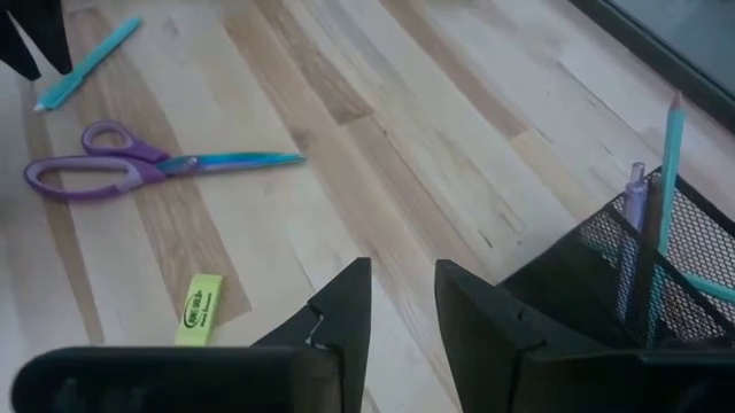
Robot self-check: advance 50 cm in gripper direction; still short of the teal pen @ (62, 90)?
no
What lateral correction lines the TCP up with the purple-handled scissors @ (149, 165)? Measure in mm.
left by 185 mm
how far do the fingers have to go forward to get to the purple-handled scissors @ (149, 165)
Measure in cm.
about 19.1 cm
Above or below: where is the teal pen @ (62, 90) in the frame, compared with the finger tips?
above
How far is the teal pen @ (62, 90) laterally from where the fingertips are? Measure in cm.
left by 28.5 cm
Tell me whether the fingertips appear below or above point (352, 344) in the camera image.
above
